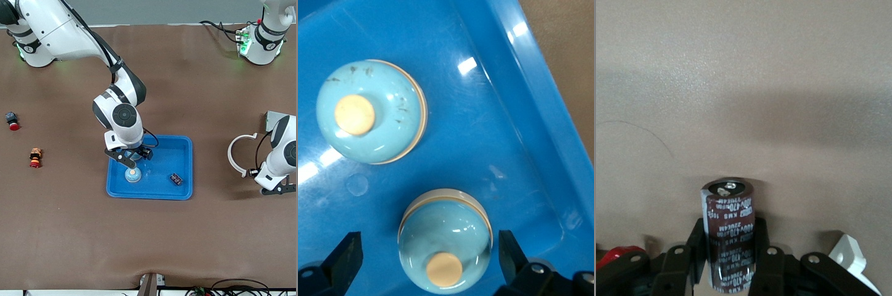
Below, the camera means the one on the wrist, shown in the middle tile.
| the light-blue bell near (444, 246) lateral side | right |
